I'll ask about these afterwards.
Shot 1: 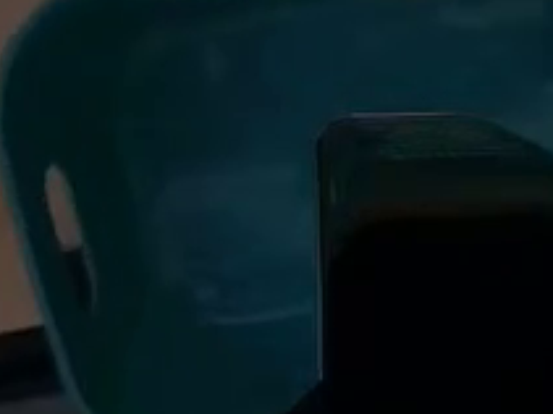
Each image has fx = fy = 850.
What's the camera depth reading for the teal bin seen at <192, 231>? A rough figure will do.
approximately 223 millimeters
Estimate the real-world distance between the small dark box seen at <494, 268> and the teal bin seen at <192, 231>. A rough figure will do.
approximately 158 millimeters
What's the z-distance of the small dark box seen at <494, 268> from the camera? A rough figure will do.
approximately 70 millimeters
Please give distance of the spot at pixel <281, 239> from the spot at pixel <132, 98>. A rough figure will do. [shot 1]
approximately 51 millimeters
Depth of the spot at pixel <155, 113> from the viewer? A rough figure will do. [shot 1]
approximately 216 millimeters
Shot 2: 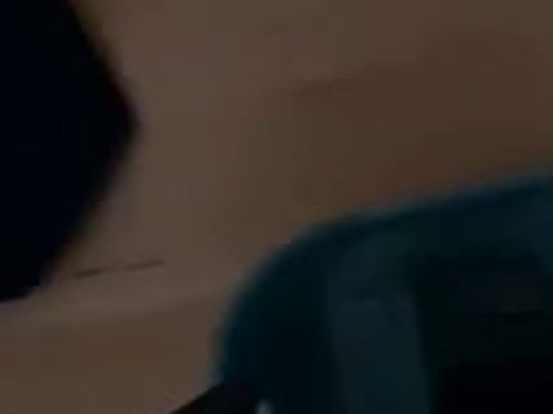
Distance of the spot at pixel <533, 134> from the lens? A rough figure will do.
approximately 200 millimeters
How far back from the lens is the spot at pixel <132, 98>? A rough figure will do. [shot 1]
approximately 213 millimeters
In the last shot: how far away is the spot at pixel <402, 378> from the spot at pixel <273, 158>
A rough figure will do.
approximately 62 millimeters
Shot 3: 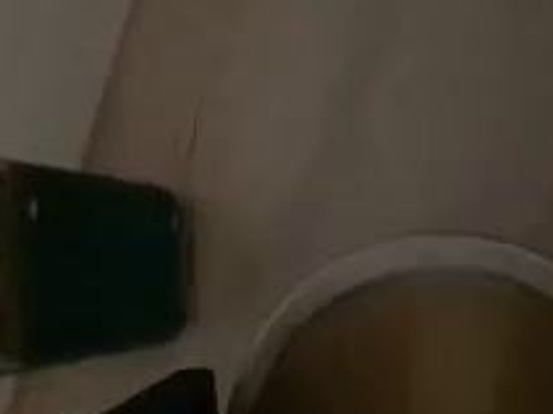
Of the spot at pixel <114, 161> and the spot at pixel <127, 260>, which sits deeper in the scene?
the spot at pixel <114, 161>
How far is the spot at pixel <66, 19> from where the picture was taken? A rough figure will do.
approximately 258 millimeters
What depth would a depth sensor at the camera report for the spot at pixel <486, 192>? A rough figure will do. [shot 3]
approximately 212 millimeters
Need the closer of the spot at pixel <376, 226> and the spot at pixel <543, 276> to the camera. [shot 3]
the spot at pixel <543, 276>
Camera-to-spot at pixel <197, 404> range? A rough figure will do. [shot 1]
approximately 202 millimeters
